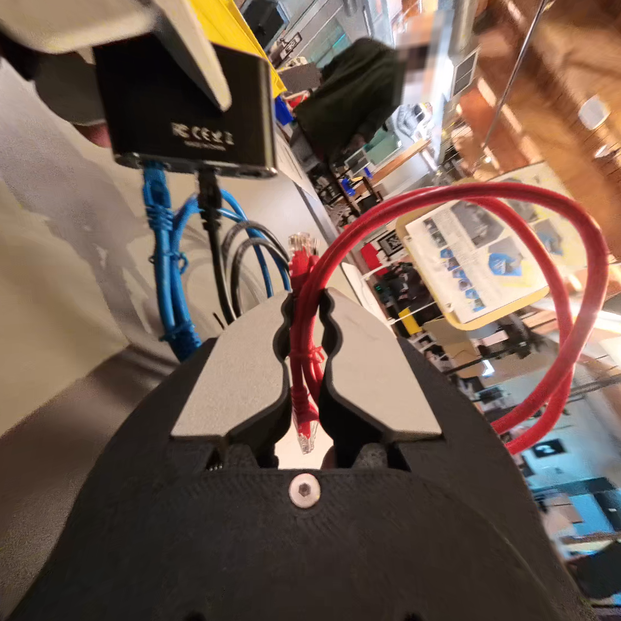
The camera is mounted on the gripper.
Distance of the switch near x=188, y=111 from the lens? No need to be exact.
12 cm
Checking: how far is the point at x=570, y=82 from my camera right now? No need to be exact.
253 cm
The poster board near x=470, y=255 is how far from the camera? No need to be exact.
63 cm
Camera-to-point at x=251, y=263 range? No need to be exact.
28 cm
